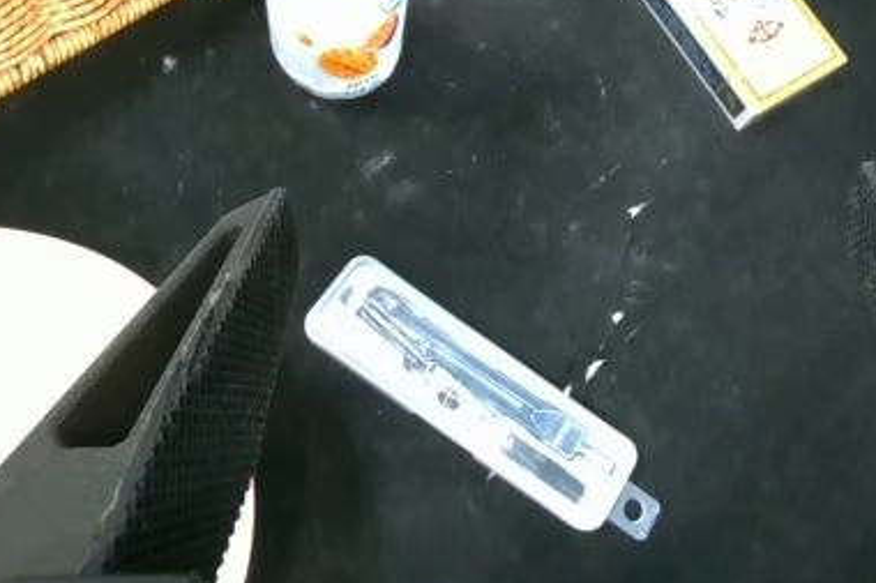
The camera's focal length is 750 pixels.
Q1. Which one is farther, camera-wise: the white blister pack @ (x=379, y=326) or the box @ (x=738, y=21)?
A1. the box

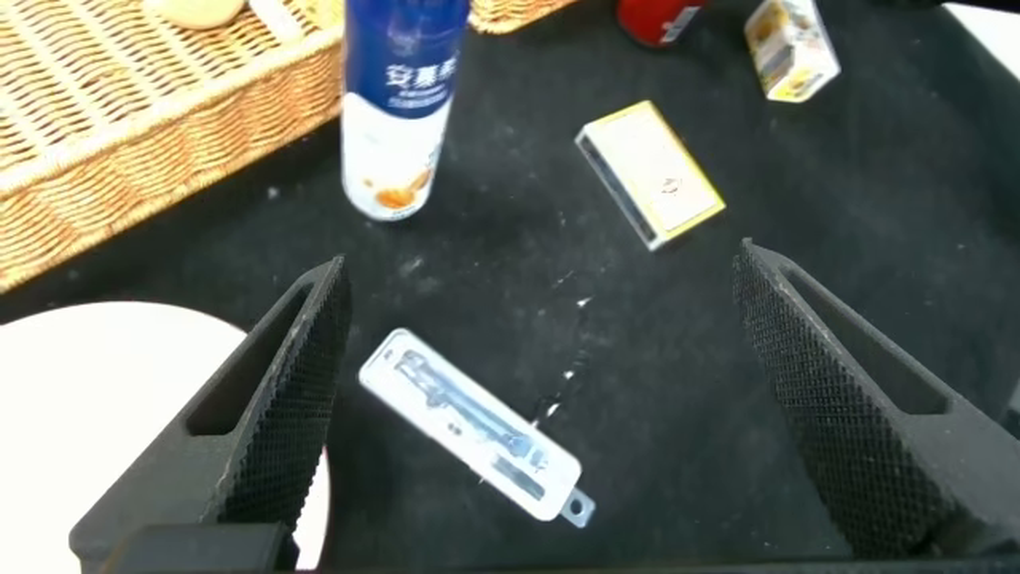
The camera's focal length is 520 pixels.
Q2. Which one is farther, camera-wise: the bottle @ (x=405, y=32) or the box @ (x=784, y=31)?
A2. the box

